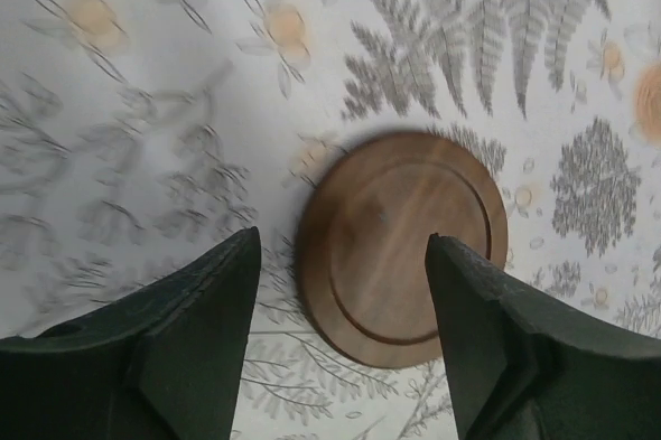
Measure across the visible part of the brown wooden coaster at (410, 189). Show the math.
True span ≈ 8.9 cm
Edges: (328, 342), (464, 149)
Apparent span = √((464 - 328)² + (342 - 149)²) = 236 px
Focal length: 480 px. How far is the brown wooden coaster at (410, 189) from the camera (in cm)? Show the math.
Distance from the camera = focal length × true span / apparent span = 480 × 8.9 / 236 = 18.1 cm
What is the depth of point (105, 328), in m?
0.073
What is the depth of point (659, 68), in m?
0.236
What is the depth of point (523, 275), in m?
0.212
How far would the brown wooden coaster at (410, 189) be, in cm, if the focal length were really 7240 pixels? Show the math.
Distance from the camera = focal length × true span / apparent span = 7240 × 8.9 / 236 = 273.0 cm
